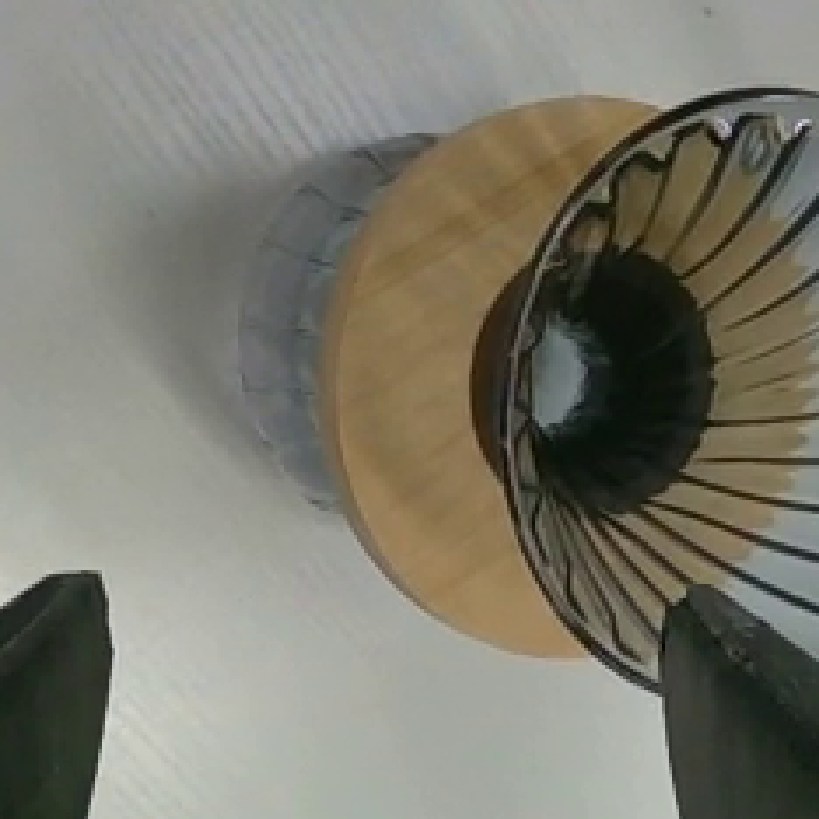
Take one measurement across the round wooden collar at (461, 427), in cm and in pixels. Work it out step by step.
Real span ≈ 10.2 cm
Edges: (437, 614), (502, 114)
Span in the image = √((502 − 437)² + (614 − 114)²) = 504 px
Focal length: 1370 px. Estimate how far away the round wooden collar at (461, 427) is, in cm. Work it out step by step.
Distance = focal length × real span / span in the image = 1370 × 10.2 / 504 = 27.7 cm
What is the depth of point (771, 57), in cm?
42.7
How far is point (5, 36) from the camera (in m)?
0.333
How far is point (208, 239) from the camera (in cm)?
36.0
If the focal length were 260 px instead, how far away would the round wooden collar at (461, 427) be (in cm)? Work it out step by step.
Distance = focal length × real span / span in the image = 260 × 10.2 / 504 = 5.3 cm
